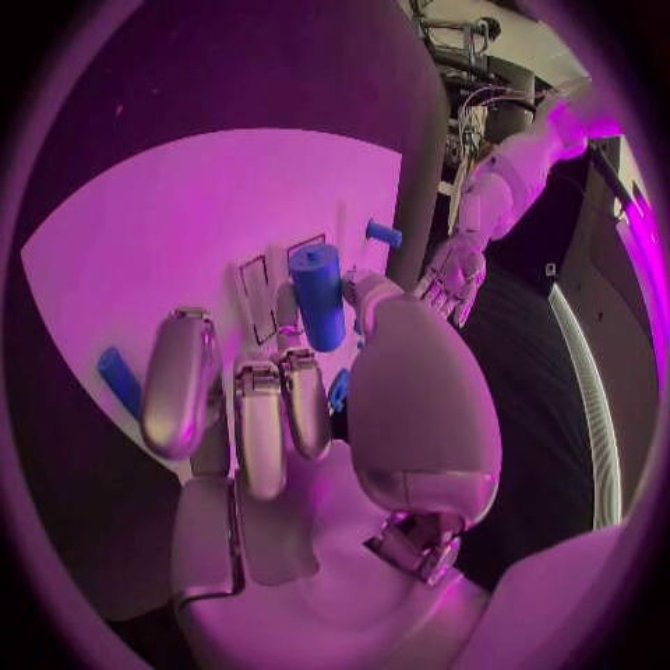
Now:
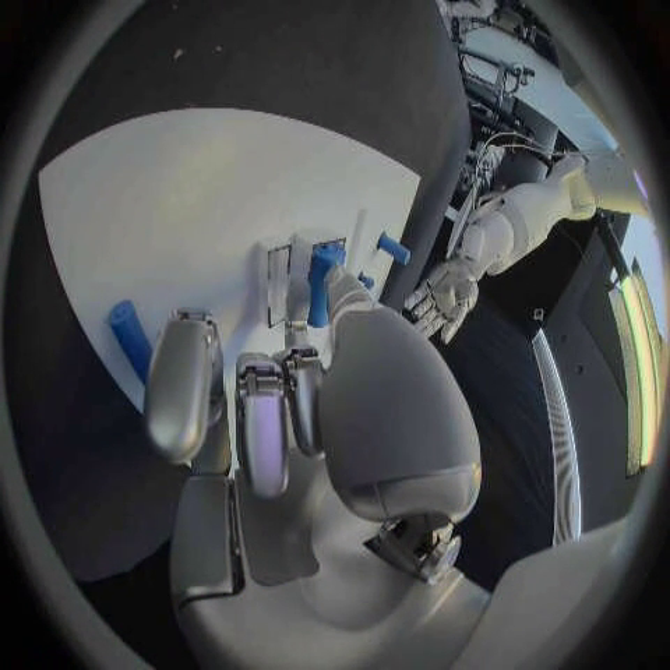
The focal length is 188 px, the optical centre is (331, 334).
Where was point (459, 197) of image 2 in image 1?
[450, 170]
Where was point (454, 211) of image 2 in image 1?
[447, 185]
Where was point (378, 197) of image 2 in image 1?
[357, 185]
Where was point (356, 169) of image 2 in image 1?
[325, 162]
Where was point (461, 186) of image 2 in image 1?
[450, 158]
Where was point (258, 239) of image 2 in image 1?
[231, 258]
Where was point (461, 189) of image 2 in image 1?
[451, 161]
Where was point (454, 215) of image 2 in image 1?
[448, 189]
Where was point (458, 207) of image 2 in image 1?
[451, 180]
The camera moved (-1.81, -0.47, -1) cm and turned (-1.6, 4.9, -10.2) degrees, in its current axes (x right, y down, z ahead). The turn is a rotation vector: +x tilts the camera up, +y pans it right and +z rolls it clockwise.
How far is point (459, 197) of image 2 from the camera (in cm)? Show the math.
In image 1: (450, 170)
Lens distortion: too large to triangulate
Estimated depth ≈ 123.9 cm
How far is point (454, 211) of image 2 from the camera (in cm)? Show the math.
In image 1: (447, 185)
Lens distortion: too large to triangulate
Estimated depth ≈ 122.4 cm
